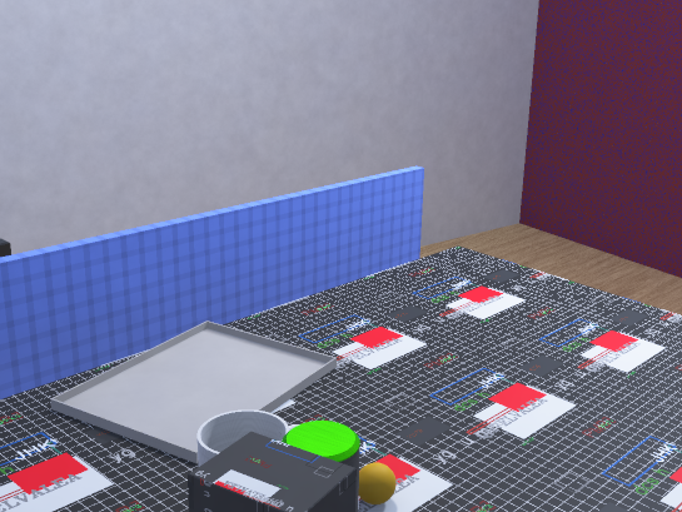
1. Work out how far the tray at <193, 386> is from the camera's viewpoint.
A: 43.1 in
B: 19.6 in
A: 43.1 in
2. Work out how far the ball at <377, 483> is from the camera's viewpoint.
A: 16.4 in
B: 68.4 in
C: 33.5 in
C: 33.5 in
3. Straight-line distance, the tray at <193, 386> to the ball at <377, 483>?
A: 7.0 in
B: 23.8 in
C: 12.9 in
C: 12.9 in
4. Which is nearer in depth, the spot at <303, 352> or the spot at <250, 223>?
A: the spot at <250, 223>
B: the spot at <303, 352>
B: the spot at <303, 352>
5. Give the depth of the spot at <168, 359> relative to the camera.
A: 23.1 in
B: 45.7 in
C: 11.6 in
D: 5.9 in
B: 45.7 in
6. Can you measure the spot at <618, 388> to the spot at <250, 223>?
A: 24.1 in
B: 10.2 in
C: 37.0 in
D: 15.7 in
A: 24.1 in
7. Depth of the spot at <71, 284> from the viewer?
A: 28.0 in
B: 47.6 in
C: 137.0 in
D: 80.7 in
B: 47.6 in
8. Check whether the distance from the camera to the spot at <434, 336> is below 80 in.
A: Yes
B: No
A: Yes
